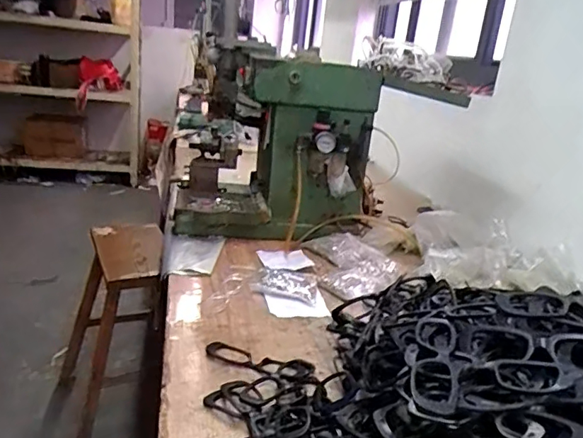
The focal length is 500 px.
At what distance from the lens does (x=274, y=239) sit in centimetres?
134.9

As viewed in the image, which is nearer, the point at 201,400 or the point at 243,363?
the point at 201,400

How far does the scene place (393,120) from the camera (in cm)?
159.3

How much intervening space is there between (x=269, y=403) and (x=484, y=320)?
293 mm

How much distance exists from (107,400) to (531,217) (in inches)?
59.65

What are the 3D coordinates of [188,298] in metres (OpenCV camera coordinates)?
(-0.199, 0.154, 0.974)

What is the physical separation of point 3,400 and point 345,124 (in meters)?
2.010

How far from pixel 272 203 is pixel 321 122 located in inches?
11.25

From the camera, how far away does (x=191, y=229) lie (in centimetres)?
128.8

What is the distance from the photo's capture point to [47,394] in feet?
7.140

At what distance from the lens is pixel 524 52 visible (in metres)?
1.388

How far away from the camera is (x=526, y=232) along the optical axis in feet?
4.433

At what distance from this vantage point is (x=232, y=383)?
28.43 inches

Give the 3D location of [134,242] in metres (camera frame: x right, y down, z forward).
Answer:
(-0.556, 0.084, 1.782)

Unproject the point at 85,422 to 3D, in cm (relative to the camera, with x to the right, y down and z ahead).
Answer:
(-71.0, 69.7, 173.6)

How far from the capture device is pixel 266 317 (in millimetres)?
963

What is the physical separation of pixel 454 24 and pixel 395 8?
68.1cm

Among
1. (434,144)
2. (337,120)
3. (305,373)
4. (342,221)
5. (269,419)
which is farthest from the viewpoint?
(434,144)

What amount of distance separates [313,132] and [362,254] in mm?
307

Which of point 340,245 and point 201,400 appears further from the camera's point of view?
point 340,245

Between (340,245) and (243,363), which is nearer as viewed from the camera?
(243,363)

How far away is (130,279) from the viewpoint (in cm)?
157.2

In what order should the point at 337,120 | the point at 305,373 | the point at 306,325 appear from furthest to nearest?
1. the point at 337,120
2. the point at 306,325
3. the point at 305,373
